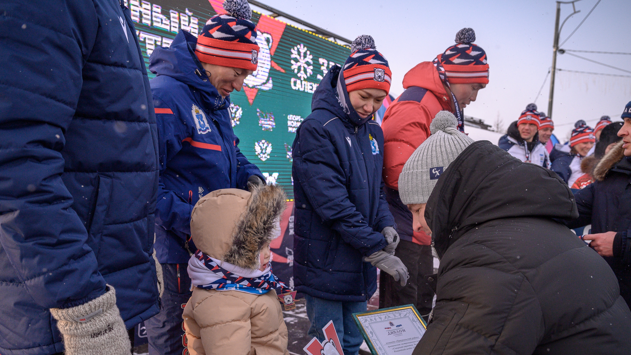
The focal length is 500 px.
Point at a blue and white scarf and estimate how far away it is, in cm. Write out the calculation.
Pixel: (232, 277)
Edge pixels: (188, 268), (290, 290)
Apparent span = √((290 - 188)² + (290 - 268)²) = 104 px
True span ≈ 29.8 cm
Distance = focal length × true span / apparent span = 500 × 29.8 / 104 = 143.3 cm
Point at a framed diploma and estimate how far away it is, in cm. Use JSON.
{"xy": [391, 336], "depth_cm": 132.1}
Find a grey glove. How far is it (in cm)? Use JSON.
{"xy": [92, 342], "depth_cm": 102.2}
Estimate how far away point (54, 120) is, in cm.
98.5
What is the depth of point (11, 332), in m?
1.045
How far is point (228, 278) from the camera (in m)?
1.408
